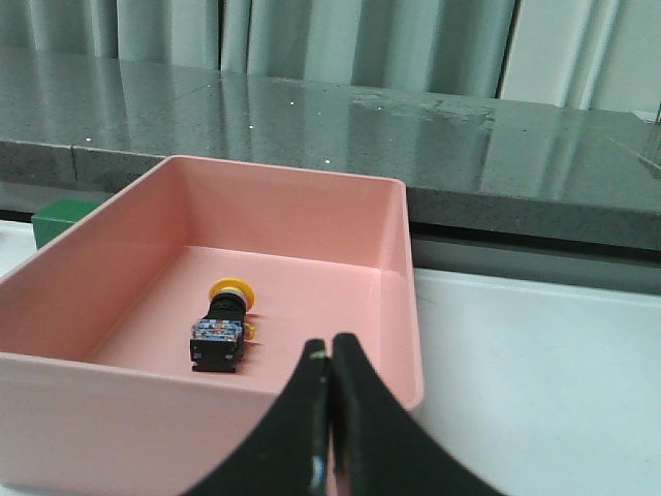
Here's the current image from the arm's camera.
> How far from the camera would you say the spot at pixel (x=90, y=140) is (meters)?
0.565 meters
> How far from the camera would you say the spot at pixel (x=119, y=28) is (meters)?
1.107 meters
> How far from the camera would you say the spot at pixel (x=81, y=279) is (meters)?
0.365 meters
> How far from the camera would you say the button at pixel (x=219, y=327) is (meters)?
0.373 meters
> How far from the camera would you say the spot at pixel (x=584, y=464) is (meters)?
0.332 meters
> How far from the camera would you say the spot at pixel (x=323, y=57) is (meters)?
1.122 meters
